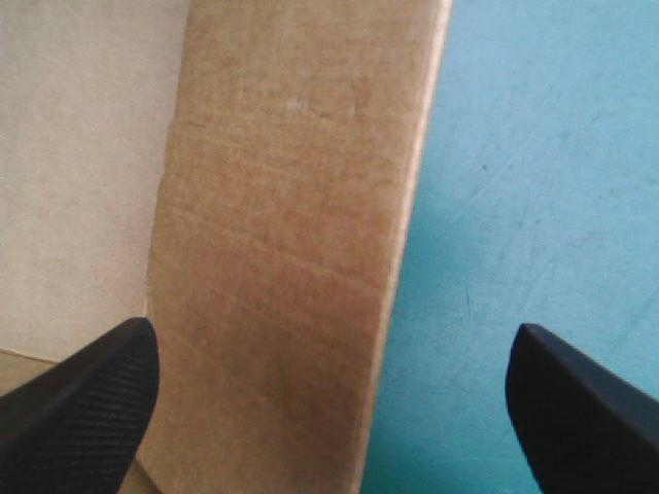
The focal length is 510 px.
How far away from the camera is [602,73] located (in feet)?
0.666

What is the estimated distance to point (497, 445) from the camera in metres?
0.221

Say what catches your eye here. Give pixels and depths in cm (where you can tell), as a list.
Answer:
- brown cardboard box [289, 227]
- teal-green bench cover [535, 166]: 20.8 cm

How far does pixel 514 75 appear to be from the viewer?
0.206 meters

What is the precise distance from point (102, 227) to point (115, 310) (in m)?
0.037

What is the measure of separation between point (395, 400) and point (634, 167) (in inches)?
5.41

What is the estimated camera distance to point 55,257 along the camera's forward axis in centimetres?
22.6

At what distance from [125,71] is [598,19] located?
0.193 m

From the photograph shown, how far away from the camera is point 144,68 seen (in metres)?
0.215

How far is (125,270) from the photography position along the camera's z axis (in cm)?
22.4

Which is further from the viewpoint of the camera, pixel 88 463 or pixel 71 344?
pixel 71 344

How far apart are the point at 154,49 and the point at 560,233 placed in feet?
0.605

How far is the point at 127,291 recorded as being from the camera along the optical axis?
0.225 metres

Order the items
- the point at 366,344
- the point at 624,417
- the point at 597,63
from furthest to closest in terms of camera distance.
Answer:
1. the point at 597,63
2. the point at 366,344
3. the point at 624,417

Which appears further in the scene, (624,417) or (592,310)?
(592,310)

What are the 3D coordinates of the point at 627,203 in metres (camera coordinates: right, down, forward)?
(0.120, -0.008, 0.207)

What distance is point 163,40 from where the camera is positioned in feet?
0.701

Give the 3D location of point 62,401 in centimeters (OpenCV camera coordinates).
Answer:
(-4.3, 2.9, 8.2)
